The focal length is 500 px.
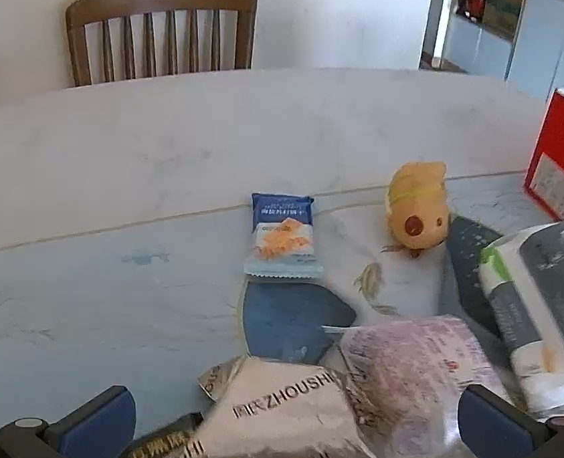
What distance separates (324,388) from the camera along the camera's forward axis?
205 mm

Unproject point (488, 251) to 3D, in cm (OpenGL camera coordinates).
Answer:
(13.7, -1.3, -31.5)

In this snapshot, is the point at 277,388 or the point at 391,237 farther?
the point at 391,237

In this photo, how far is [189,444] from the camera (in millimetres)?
184

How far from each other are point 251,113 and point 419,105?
0.213 meters

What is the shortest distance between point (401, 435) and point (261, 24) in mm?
1223

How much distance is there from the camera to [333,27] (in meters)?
1.321

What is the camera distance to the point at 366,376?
24.7 centimetres

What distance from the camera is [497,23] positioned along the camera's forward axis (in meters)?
2.596

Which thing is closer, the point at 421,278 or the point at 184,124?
the point at 421,278

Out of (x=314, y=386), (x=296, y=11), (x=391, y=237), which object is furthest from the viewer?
(x=296, y=11)

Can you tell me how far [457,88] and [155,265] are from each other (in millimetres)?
525

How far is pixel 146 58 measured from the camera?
1.186 m

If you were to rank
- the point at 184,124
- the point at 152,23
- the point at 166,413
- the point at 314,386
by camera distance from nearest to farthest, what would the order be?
the point at 314,386 → the point at 166,413 → the point at 184,124 → the point at 152,23

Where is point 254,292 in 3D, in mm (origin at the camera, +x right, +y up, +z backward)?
(-18, -41, -320)

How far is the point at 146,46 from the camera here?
1167mm

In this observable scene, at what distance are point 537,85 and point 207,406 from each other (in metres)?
2.741

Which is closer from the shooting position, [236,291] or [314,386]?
[314,386]

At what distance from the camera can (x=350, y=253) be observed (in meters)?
0.358

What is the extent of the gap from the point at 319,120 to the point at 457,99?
226 millimetres

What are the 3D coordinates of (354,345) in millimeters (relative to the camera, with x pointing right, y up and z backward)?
(37, -60, -251)

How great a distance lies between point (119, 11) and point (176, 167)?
82.3cm

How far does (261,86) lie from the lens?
0.601 m
